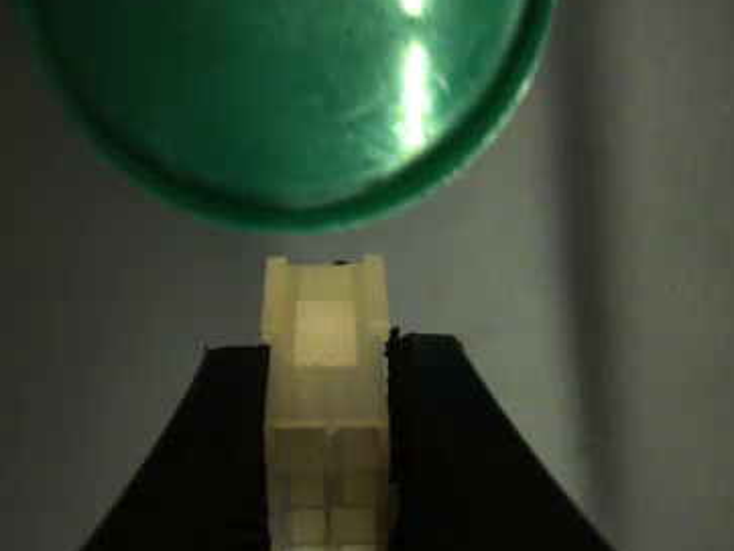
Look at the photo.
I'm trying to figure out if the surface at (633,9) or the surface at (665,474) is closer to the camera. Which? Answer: the surface at (633,9)
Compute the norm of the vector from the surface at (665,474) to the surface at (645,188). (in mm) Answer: approximately 73 millimeters
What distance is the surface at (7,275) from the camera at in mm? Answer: approximately 257 millimeters
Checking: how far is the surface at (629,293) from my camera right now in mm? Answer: approximately 272 millimeters
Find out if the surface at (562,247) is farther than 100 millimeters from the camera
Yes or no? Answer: yes
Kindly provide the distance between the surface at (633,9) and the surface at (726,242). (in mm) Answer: approximately 58 millimeters
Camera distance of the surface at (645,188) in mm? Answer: approximately 261 millimeters
